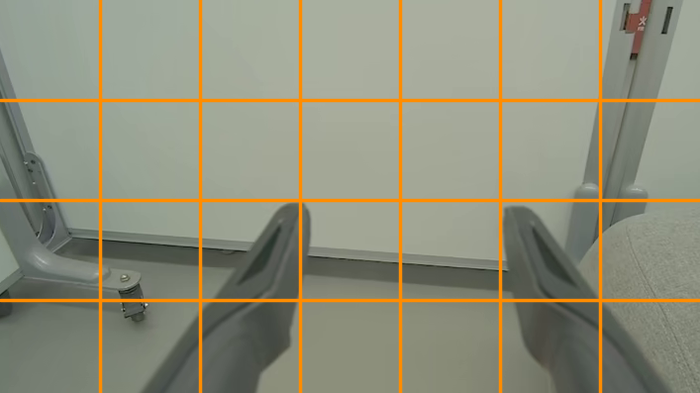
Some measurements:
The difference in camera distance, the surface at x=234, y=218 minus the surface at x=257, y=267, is eighty centimetres.
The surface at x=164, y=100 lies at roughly eighty-one centimetres from the camera.
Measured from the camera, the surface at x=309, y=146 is seventy-nine centimetres away.
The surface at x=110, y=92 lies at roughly eighty-two centimetres from the camera.
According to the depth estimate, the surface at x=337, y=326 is eighty-two centimetres from the camera.
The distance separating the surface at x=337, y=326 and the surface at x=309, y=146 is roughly thirty centimetres.
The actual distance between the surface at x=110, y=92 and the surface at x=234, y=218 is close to twenty-nine centimetres.
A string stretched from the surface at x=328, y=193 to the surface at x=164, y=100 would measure thirty centimetres.
